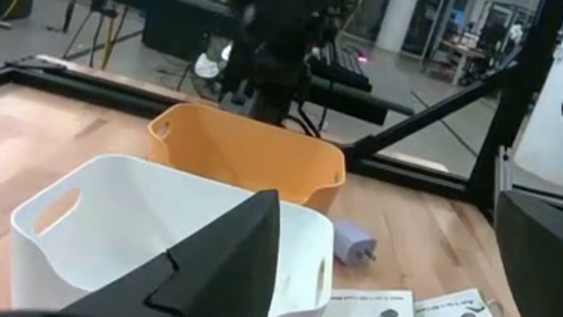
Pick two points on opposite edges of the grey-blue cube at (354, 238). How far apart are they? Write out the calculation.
True size ~ 4.3 cm
Edge pixels: (354, 224), (354, 264)
Size in pixels = 264 - 224 = 40 px
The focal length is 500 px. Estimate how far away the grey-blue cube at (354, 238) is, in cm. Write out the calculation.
Distance = focal length * true size / size in pixels = 500 * 4.3 / 40 = 53.8 cm
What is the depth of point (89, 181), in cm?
38.8
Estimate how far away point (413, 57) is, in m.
4.418
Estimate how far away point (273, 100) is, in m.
0.734
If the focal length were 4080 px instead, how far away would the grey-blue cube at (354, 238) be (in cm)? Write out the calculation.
Distance = focal length * true size / size in pixels = 4080 * 4.3 / 40 = 438.6 cm
